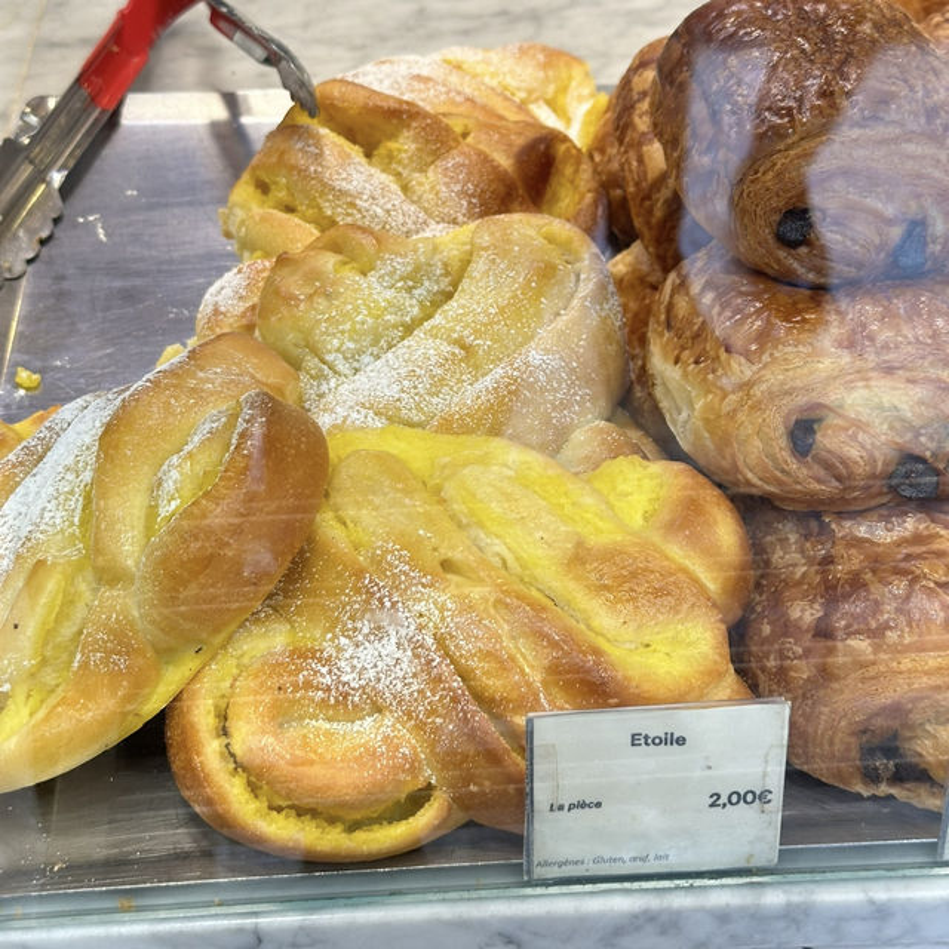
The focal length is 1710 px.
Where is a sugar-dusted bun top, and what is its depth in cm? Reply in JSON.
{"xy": [427, 150], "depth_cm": 54.0}
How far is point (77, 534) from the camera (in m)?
0.388
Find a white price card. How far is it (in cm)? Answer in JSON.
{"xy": [654, 788], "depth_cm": 37.0}
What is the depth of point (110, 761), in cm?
40.3
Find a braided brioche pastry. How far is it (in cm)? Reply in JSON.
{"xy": [451, 641], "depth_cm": 37.5}
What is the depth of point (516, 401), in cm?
42.7
